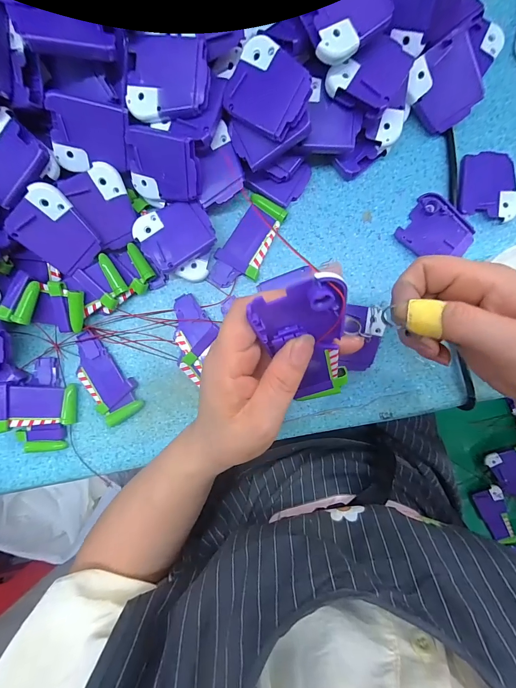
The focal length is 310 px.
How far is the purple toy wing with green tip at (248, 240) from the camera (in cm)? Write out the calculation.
Edge pixels: (261, 195), (219, 288)
Physical size ≈ 9.5 cm
Size in the image = sqrt((261 - 219)^2 + (288 - 195)^2) = 102 px
Depth = focal length * physical size / size in the image = 310 * 9.5 / 102 = 28.9 cm
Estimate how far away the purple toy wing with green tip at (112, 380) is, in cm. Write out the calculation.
Edge pixels: (77, 335), (130, 417)
Physical size ≈ 9.3 cm
Size in the image = sqrt((130 - 77)^2 + (417 - 335)^2) = 98 px
Depth = focal length * physical size / size in the image = 310 * 9.3 / 98 = 29.4 cm
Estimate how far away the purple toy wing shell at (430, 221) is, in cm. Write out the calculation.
Edge pixels: (411, 210), (464, 253)
Physical size ≈ 6.3 cm
Size in the image = sqrt((464 - 411)^2 + (253 - 210)^2) = 68 px
Depth = focal length * physical size / size in the image = 310 * 6.3 / 68 = 28.7 cm
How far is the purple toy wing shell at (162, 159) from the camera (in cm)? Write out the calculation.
Edge pixels: (162, 130), (162, 201)
Physical size ≈ 5.7 cm
Size in the image = 201 - 130 = 71 px
Depth = focal length * physical size / size in the image = 310 * 5.7 / 71 = 24.9 cm
